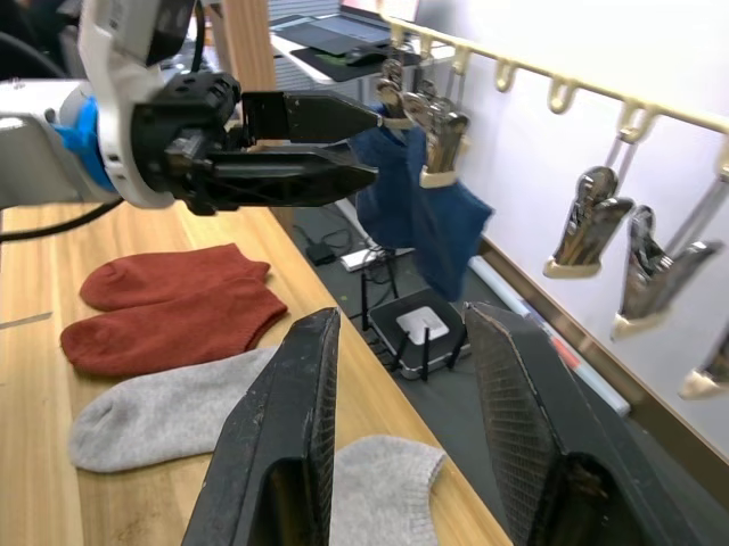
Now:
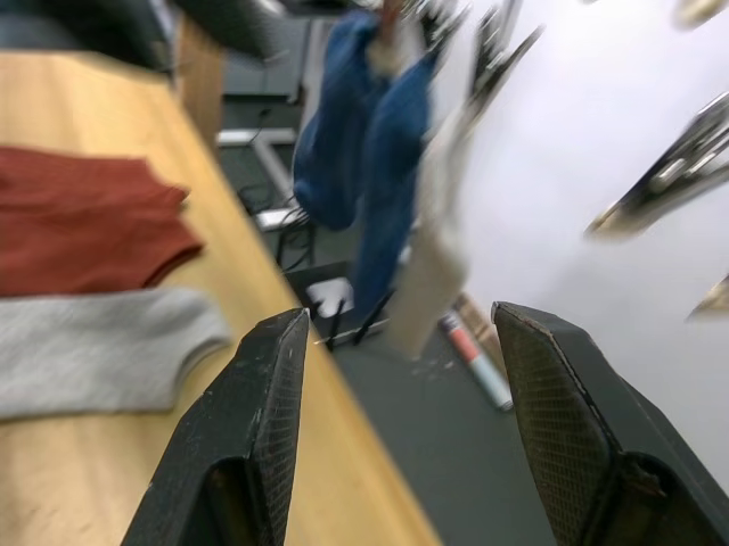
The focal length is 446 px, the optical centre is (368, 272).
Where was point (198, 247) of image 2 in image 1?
[283, 309]
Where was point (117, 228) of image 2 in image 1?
[221, 305]
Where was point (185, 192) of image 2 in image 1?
[268, 265]
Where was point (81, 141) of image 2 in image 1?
[187, 239]
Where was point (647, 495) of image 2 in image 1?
on the gripper
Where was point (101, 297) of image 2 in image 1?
[217, 362]
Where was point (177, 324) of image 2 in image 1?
hidden
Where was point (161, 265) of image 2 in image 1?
[257, 330]
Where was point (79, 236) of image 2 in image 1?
[195, 316]
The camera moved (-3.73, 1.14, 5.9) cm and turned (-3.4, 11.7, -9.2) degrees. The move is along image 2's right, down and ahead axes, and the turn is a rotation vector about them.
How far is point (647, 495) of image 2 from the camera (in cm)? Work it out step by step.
In image 1: it moves with the camera, so can't triangulate
Estimated depth ~ 5.8 cm
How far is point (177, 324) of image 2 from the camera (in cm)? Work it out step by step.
In image 1: hidden, so can't triangulate
Estimated depth ~ 28.8 cm
